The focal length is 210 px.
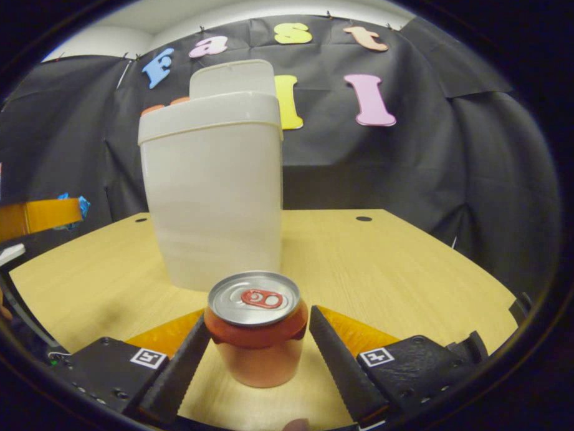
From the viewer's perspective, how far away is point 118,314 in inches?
6.66

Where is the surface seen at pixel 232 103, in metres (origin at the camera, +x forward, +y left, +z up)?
(0.189, 0.058, 0.149)

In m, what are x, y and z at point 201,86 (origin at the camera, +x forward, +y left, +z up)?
(0.325, 0.178, 0.339)

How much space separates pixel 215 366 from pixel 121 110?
1365 millimetres

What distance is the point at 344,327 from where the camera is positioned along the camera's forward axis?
0.103 metres

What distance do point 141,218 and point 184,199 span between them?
2.278 feet

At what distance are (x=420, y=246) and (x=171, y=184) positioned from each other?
1.650 ft

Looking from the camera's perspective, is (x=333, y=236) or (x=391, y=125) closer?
(x=333, y=236)

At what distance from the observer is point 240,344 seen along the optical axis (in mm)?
90

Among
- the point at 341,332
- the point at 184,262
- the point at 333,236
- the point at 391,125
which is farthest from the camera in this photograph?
the point at 391,125

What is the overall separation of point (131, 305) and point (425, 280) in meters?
0.468

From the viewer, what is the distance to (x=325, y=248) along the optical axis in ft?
1.357

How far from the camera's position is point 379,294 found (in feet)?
0.791

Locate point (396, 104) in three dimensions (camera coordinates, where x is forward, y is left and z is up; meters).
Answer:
(0.580, -0.457, 0.504)

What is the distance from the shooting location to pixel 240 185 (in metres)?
0.222

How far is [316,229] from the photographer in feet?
1.758

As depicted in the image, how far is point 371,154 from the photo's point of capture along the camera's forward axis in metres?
0.668

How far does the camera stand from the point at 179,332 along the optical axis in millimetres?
87

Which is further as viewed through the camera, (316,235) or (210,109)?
(316,235)

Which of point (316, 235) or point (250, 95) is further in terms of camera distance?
point (316, 235)

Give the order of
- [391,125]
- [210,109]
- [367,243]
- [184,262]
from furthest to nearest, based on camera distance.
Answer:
[391,125] → [367,243] → [184,262] → [210,109]

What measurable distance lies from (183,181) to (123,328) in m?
0.241

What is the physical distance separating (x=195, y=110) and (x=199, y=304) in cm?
29.3
